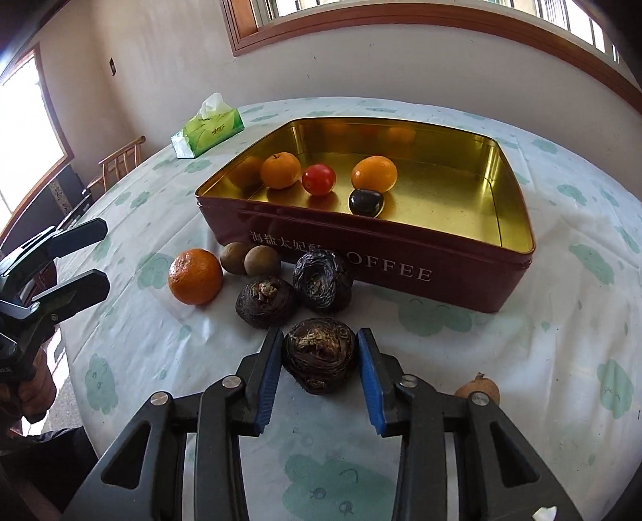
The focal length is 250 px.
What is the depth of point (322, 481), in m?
0.086
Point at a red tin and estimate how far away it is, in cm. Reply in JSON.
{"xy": [401, 277], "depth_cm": 13.7}
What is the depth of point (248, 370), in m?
0.086
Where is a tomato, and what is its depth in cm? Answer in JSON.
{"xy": [319, 179], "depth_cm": 20.8}
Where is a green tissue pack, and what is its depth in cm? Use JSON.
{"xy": [209, 130], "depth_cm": 38.5}
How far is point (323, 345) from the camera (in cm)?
10.5
